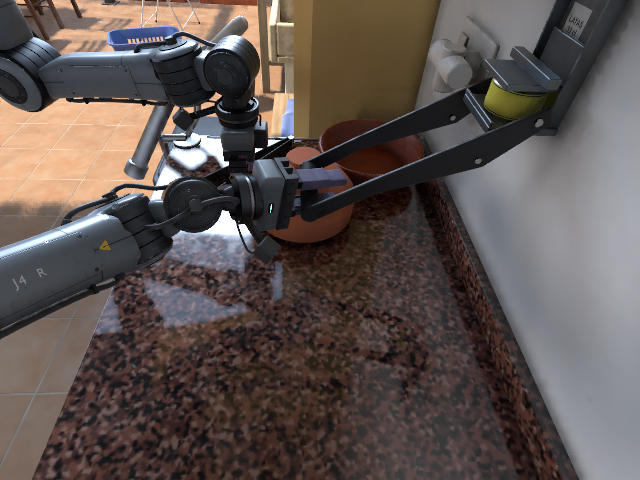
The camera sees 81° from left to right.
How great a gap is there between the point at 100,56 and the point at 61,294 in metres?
0.401

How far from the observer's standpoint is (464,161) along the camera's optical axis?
1.515ft

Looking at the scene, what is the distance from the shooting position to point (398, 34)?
86.4cm

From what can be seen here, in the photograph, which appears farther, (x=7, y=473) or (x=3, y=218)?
(x=3, y=218)

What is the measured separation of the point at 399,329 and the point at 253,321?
0.756 feet

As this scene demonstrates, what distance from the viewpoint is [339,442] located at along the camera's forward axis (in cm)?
47.3

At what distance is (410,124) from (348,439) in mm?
438

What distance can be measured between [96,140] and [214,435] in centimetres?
262.6

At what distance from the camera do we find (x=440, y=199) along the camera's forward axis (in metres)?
0.766

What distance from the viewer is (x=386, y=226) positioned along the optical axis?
0.754 metres

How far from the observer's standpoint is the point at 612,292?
37.4cm

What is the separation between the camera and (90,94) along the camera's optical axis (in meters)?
0.600

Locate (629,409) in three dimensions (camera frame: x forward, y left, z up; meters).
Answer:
(0.354, -0.293, -0.161)

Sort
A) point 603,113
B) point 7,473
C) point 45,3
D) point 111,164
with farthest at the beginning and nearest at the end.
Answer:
point 45,3 > point 111,164 > point 7,473 > point 603,113

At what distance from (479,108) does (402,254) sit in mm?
308

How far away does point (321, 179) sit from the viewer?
53.0 cm

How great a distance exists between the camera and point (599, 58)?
39.1cm

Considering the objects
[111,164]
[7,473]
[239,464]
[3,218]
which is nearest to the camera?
[239,464]

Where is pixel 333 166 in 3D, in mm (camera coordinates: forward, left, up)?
(732, -26, 144)

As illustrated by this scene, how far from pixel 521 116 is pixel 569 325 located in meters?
0.252

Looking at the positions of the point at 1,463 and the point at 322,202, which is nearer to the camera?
the point at 322,202

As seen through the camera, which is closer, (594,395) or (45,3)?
(594,395)

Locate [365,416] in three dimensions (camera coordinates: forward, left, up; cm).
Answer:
(49.6, -6.0, -23.4)
